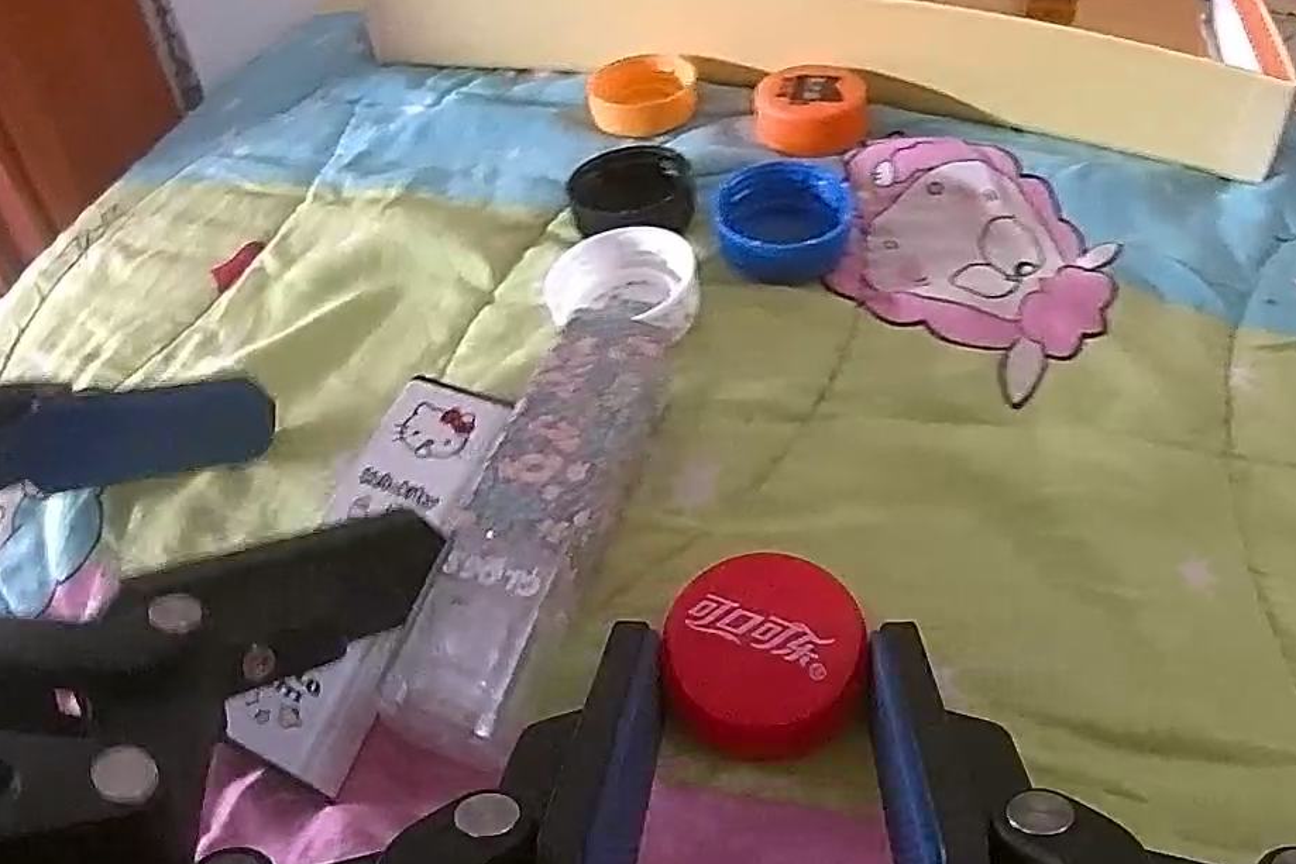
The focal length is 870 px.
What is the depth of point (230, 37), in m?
0.296
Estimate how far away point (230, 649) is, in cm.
8.9
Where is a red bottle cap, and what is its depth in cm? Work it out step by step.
Position in the image: (767, 657)
Edge pixels: (765, 553), (765, 763)
Size in pixels = 763 − 553 = 210 px
True size ≈ 3.1 cm
Distance from the camera = focal length × true size ÷ size in pixels = 870 × 3.1 ÷ 210 = 12.8 cm
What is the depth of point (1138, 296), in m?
0.183
